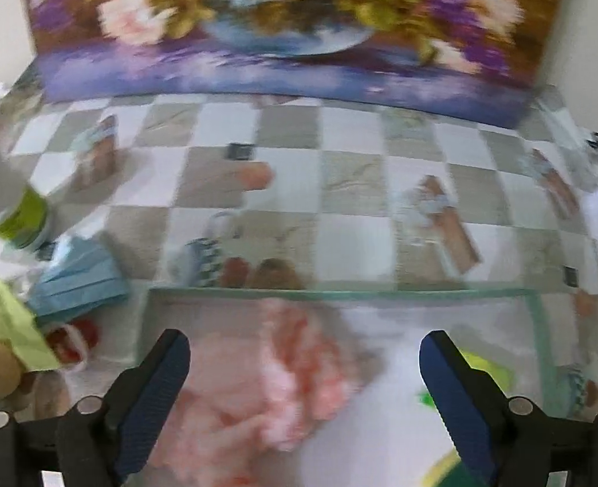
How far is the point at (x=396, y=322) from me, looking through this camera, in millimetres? Roughly 241 mm.
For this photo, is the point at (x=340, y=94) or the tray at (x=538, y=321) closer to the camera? The tray at (x=538, y=321) is closer.
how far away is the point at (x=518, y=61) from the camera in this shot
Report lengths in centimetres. 28.6 cm, roughly.
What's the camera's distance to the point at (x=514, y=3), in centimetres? Approximately 23.8 cm.
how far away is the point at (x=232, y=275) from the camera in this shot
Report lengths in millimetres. Roughly 258 mm from the viewpoint.
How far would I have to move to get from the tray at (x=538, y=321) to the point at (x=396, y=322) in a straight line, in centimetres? It comes to 12.7 cm.
